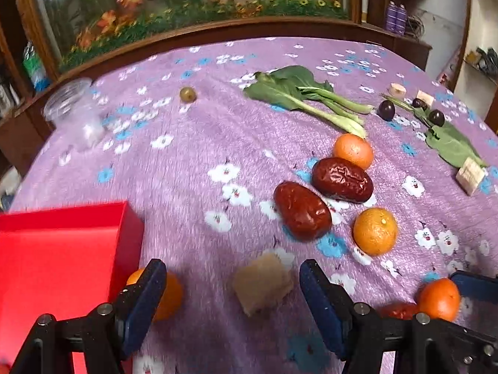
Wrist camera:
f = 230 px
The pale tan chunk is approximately 1.2 inches in width.
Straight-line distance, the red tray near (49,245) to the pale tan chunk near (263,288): 7.9 inches.
